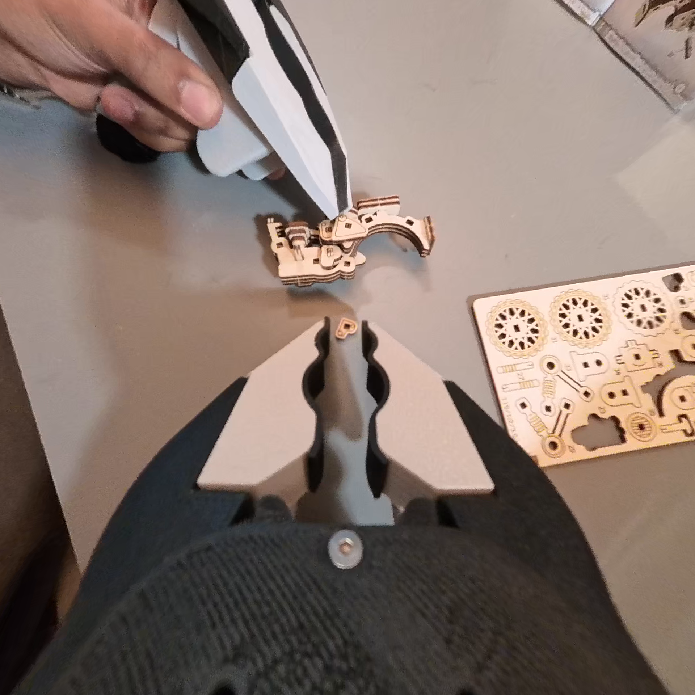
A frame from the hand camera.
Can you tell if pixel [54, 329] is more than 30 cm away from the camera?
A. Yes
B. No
B
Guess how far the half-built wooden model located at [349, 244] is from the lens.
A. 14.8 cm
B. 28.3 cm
A
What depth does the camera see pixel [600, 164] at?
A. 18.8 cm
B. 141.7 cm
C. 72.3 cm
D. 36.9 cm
A
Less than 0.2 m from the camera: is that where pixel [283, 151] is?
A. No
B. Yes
B
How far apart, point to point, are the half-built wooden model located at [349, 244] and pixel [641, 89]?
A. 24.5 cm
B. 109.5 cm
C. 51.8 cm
A
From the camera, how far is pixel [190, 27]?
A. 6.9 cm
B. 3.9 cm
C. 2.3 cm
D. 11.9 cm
D
